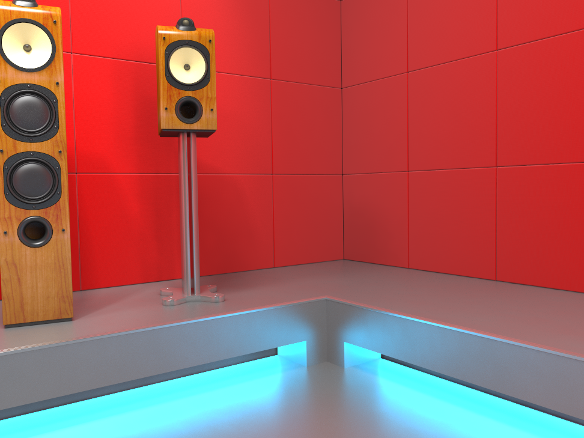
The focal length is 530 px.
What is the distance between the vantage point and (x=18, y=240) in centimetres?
165

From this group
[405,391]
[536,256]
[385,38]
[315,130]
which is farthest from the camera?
[315,130]

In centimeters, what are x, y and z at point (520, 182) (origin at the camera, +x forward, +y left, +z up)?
(224, -96, 15)

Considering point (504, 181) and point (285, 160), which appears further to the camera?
point (285, 160)

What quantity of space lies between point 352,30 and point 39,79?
1.87m

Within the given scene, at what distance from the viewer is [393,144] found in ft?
9.18

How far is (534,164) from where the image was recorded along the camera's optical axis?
219 centimetres

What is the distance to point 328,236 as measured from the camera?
10.1 ft

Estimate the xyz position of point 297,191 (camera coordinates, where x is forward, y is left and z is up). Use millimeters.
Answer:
(2934, -28, 152)

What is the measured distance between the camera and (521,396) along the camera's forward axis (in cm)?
141

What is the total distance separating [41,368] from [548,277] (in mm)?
1871

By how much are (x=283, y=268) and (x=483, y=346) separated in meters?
1.44

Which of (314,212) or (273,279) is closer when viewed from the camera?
(273,279)

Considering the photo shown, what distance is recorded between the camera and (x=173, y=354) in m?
1.68

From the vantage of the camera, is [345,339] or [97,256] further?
[97,256]

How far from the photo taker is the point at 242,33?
2696 millimetres

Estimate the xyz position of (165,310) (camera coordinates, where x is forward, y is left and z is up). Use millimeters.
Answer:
(1870, 445, -321)

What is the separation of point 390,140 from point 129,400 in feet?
5.97

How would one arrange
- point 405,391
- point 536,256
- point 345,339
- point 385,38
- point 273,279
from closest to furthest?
point 405,391, point 345,339, point 536,256, point 273,279, point 385,38

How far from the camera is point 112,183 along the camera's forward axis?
2.33 m

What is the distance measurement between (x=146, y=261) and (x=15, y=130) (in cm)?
95

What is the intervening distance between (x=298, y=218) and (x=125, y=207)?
969mm

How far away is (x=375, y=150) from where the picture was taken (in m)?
2.91
